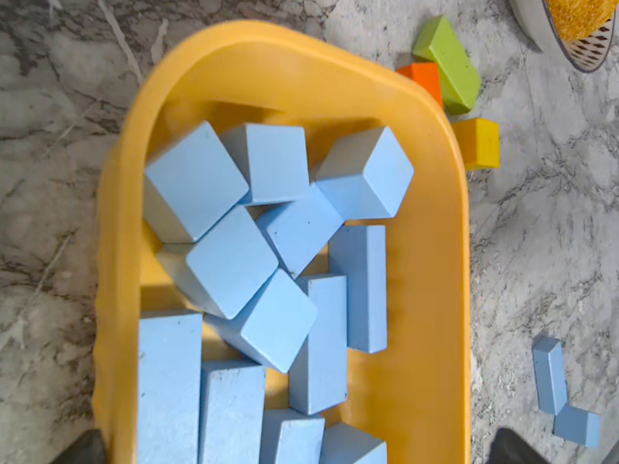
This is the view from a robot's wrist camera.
For the gripper to line up with the yellow tray at [256, 73], what vertical move in the gripper's own frame is needed (meters)? 0.064 up
how far from the long blue block at [317, 372] are the gripper tips right now
In meters, please. Number only. 0.099
Left or right: which way must the jaws travel to line up with the yellow tray at [256, 73]? left
What's the depth to the yellow tray at [256, 73] (meters)? Number only. 0.144
